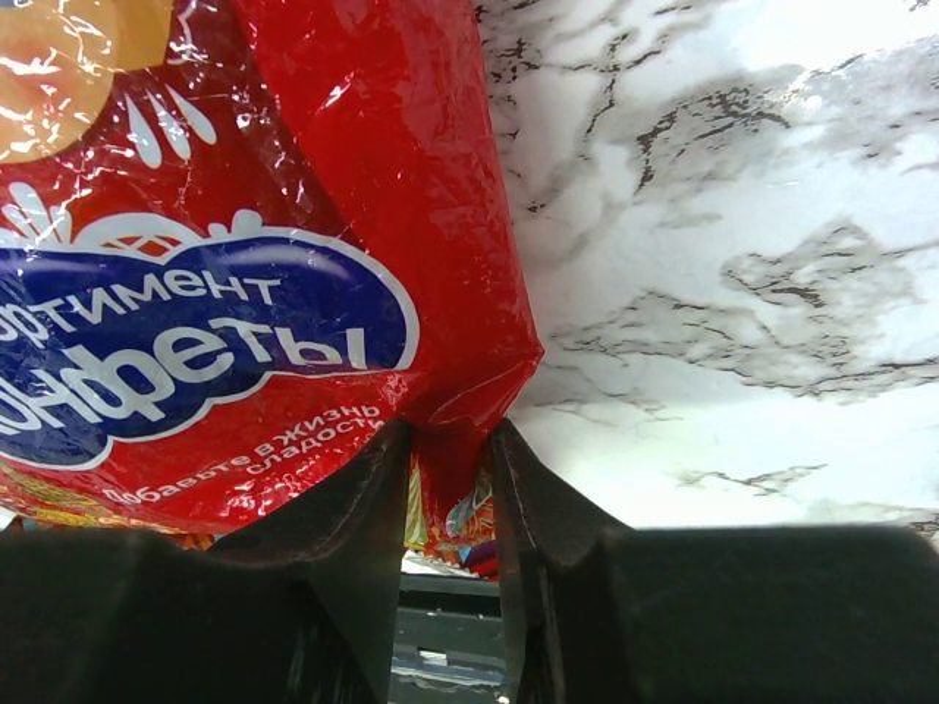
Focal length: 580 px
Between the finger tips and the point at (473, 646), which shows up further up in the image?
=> The finger tips.
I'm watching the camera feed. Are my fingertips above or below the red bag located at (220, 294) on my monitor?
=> Below.
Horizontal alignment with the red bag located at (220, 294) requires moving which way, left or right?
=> Left.
